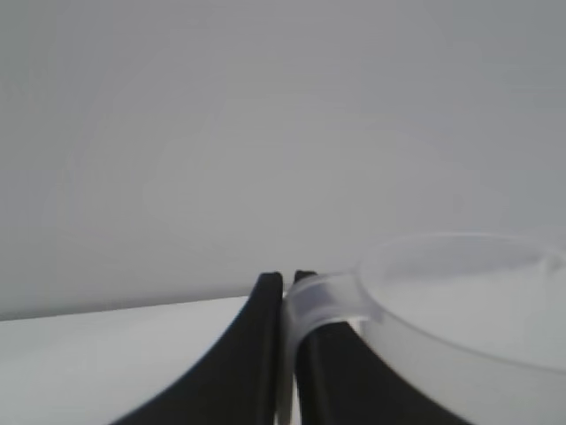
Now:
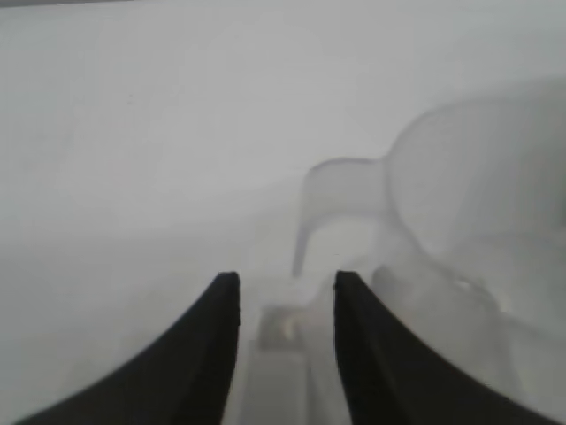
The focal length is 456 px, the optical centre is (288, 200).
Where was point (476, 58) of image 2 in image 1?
[511, 377]
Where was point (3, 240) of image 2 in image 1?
out of view
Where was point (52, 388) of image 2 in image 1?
out of view
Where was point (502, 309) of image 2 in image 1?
out of view
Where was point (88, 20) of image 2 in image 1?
[157, 337]
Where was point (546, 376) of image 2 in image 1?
out of view
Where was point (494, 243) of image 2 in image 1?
out of view
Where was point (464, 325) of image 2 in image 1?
out of view
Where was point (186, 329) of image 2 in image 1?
on the gripper
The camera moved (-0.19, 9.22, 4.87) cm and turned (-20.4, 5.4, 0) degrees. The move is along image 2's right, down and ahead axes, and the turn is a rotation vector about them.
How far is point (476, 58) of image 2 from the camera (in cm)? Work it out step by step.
In image 1: (511, 377)
Lens distortion: small
Without the rotation = (511, 377) rotated by (20.4, -5.4, 0) degrees = (447, 203)
Parallax in y = 203 - 58 = 145 px
Pixels from centre = 203 - 200 = 3 px
Depth = (focal length * move down - pixels from centre * move ahead) / parallax = (456 * 9.22 - 3 * 4.87) / 145 = (4204.32 - 14.61) / 145 = 4189.71 / 145 = 28.9 cm
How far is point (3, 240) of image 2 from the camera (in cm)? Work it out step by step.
In image 1: out of view, so can't triangulate
Depth by eye ≈ 17.2 cm
